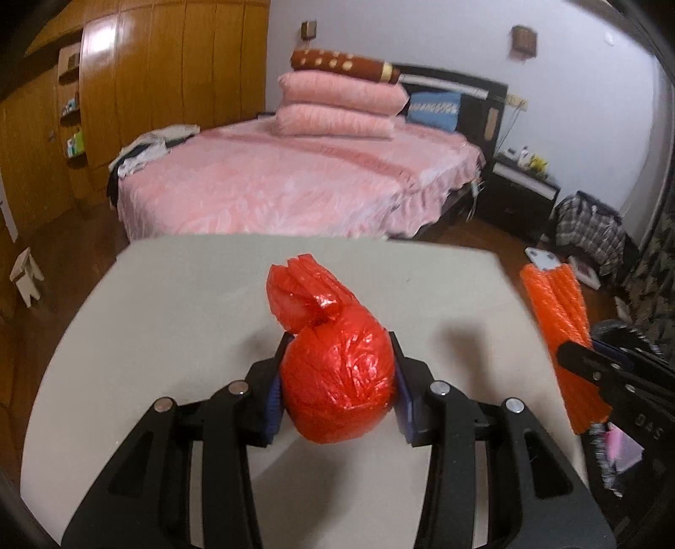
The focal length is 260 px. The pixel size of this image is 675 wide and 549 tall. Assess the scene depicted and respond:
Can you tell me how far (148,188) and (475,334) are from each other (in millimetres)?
906

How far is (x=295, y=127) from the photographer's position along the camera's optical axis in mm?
1068

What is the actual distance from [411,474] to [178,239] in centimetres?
39.9

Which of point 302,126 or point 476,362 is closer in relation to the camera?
point 476,362

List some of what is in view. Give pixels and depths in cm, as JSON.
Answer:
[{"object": "pale grey table", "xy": [169, 317], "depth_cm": 22.4}, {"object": "bed", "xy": [274, 186], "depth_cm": 60.1}, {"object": "red plastic bag", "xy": [338, 380], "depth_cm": 8.1}, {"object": "dark red bolster", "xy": [346, 63], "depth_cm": 90.9}]

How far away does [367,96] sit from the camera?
0.998 meters

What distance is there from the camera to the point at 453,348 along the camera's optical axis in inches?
8.70

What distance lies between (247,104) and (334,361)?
353.5 centimetres

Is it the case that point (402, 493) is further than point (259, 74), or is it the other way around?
point (259, 74)

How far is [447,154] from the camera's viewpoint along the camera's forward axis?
115.5cm

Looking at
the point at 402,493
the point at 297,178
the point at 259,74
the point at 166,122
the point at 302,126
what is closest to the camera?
the point at 402,493

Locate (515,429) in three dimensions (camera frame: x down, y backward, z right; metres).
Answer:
(0.042, -0.050, 0.048)

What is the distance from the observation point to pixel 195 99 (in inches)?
80.34

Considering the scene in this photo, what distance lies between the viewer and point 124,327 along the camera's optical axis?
0.667 feet

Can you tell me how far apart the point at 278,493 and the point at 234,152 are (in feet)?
3.462

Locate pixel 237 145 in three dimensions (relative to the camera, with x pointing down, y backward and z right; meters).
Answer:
(-0.580, -0.976, -0.449)

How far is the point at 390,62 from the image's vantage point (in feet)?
5.392

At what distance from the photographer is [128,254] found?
299 mm
